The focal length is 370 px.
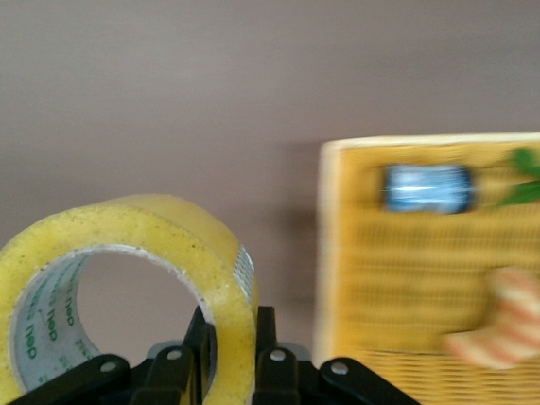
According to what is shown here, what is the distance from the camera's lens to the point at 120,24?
37.9 centimetres

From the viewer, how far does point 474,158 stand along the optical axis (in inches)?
13.84

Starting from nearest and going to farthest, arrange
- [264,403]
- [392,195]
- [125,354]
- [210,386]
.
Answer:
[264,403]
[210,386]
[392,195]
[125,354]

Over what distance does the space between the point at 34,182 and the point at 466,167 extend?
468 millimetres

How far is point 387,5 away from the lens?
35.6cm

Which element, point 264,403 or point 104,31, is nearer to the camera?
point 264,403

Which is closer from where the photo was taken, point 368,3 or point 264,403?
point 264,403

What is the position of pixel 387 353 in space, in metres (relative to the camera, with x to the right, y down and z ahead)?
(0.135, 0.175, 0.428)

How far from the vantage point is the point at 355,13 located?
0.360 meters

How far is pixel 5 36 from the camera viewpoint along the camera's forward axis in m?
0.389

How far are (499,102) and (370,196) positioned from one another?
0.517ft

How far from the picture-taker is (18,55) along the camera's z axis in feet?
1.288

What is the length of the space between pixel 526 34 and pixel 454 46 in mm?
66

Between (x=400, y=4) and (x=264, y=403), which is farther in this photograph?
(x=400, y=4)

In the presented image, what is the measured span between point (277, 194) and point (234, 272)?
0.272 m

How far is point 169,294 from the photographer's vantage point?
1.426 ft

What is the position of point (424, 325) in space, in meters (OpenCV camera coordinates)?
(0.174, 0.138, 0.417)

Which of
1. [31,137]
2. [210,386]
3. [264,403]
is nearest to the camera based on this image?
[264,403]

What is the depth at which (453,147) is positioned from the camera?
323 millimetres

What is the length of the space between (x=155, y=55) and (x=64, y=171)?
0.562ft

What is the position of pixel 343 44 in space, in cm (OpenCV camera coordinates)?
(7.4, -16.0, 36.6)

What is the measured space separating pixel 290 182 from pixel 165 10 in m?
0.222

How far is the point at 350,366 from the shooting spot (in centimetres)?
11.0
